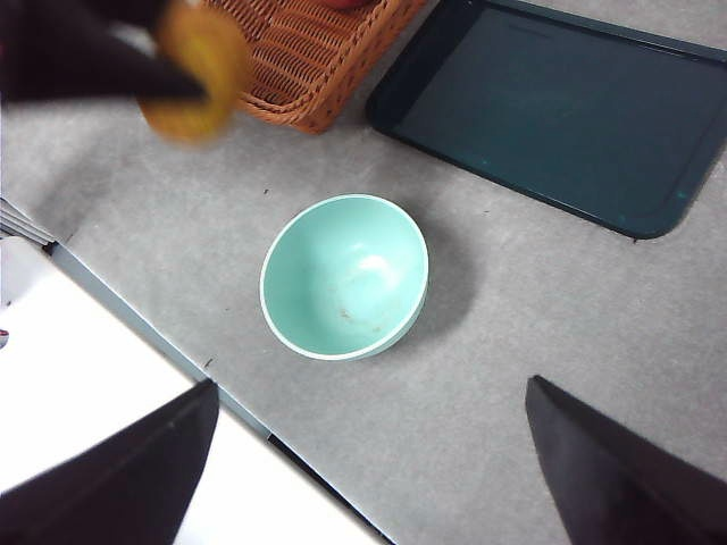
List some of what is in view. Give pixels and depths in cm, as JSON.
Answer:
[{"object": "dark flat rectangular tray", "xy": [557, 108], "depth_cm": 40.4}]

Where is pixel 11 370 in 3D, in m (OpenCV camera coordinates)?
(-0.327, 0.090, 0.466)

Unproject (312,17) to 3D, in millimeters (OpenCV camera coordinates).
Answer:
(-60, -254, 514)

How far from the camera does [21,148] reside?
0.590 metres

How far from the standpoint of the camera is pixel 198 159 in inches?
19.76

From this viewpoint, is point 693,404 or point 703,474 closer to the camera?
point 703,474

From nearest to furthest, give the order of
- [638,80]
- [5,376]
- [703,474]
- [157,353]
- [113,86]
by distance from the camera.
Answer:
[703,474] → [113,86] → [638,80] → [157,353] → [5,376]

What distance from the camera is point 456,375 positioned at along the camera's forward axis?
1.157 feet

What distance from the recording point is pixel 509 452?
325mm

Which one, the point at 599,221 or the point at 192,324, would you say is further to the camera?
the point at 192,324

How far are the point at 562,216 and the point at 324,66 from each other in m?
0.266

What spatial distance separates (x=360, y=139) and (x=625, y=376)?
0.282m

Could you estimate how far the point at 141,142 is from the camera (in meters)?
0.534

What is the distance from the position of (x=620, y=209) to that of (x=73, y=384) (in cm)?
45.8

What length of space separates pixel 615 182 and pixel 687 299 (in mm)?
94

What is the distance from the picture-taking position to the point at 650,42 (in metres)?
0.399

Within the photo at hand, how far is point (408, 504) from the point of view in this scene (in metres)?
0.330

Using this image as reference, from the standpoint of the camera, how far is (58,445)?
1.384ft
